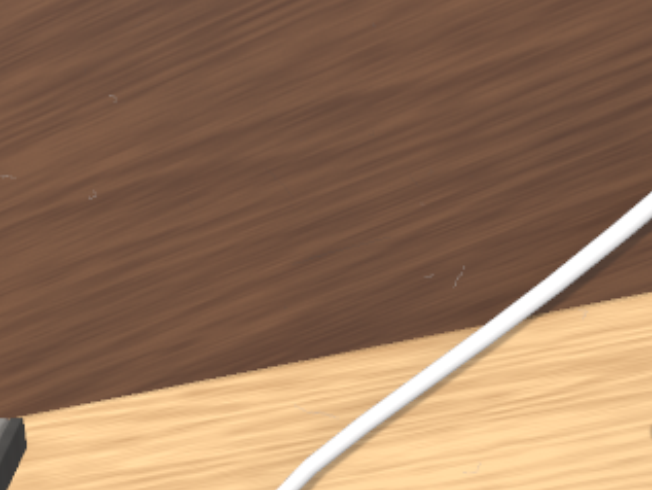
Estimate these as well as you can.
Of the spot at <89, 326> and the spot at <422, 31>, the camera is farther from the spot at <89, 326>.
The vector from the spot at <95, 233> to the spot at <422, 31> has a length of 108 mm.
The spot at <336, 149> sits 258 mm from the camera.
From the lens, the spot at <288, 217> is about 268 mm away.
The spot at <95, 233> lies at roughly 271 mm from the camera.
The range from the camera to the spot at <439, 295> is 278 mm.
